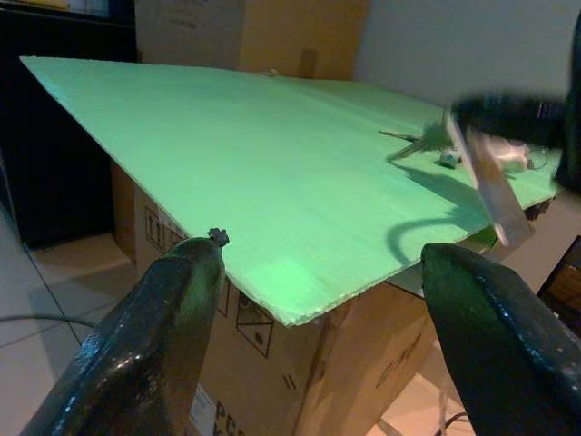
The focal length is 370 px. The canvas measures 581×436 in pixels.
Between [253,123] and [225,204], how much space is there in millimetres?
167

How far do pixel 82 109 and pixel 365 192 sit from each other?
0.239m

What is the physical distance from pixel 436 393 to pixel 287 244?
791 millimetres

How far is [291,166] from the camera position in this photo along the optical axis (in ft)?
0.886

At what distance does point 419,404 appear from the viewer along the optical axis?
768 millimetres

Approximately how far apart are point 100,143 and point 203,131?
0.269 ft

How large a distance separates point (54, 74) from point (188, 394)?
422 mm

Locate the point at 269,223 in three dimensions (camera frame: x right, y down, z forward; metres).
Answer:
(-0.012, 0.003, 0.196)

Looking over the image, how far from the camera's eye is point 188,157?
25.2cm

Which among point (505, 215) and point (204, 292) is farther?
point (505, 215)

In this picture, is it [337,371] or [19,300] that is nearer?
[337,371]

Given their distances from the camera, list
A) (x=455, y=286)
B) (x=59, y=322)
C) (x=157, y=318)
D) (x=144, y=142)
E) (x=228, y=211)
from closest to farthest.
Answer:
(x=157, y=318) → (x=455, y=286) → (x=228, y=211) → (x=144, y=142) → (x=59, y=322)

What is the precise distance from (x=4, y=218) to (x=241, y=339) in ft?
3.120

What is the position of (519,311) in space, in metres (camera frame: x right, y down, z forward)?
(0.040, 0.016, 0.064)

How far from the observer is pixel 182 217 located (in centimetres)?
18.7

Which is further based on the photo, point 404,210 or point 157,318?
point 404,210

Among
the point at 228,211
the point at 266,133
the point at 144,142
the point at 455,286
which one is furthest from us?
the point at 266,133

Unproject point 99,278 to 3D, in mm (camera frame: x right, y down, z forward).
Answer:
(-463, 143, 879)

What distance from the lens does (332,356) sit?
322 mm

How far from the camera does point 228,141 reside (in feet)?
0.960

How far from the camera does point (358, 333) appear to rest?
0.340 meters

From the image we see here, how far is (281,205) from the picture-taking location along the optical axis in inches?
8.49

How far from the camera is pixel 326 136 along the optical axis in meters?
0.353
